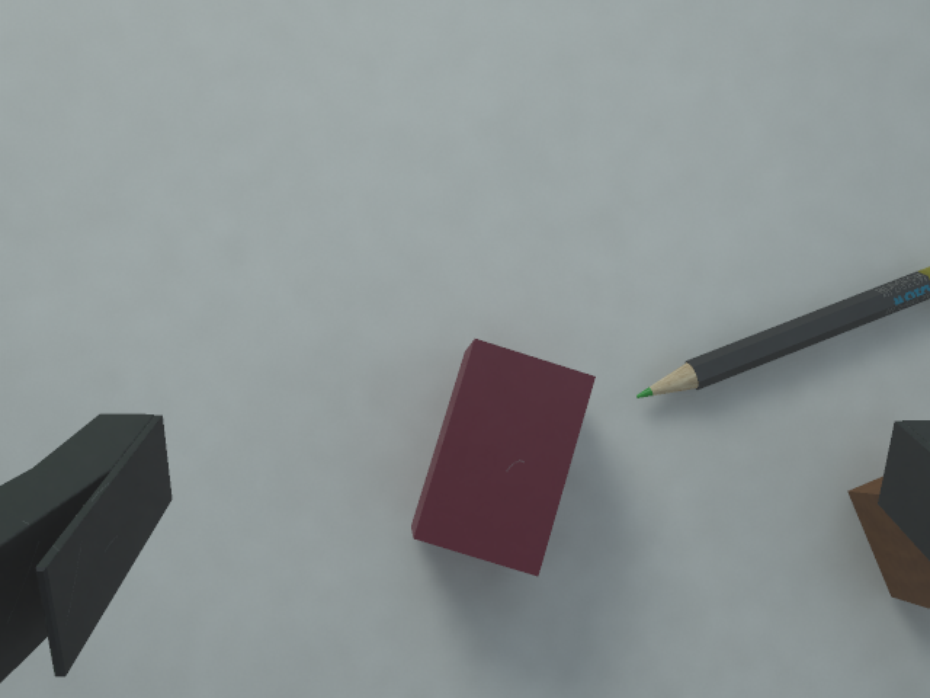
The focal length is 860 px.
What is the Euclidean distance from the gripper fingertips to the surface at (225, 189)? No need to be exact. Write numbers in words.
seventeen centimetres
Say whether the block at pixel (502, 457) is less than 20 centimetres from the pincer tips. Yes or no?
yes
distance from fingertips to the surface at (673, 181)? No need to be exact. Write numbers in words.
seventeen centimetres
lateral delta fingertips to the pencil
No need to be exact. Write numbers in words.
right nine centimetres
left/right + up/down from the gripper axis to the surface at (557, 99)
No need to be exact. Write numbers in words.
right two centimetres, then up four centimetres
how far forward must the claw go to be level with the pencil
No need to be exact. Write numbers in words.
fourteen centimetres
